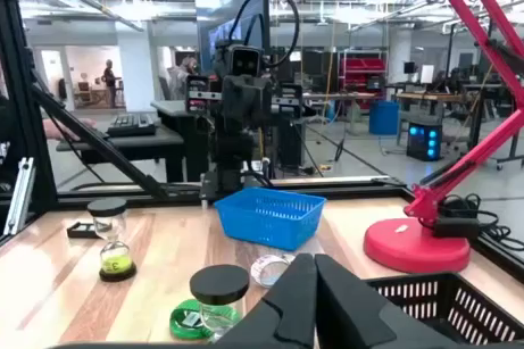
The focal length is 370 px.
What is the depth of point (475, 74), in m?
4.450
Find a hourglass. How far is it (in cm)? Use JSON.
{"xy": [105, 209], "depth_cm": 44.2}
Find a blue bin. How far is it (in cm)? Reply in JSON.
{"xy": [269, 217], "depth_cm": 55.1}
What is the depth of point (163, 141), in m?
1.200
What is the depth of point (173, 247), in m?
0.571
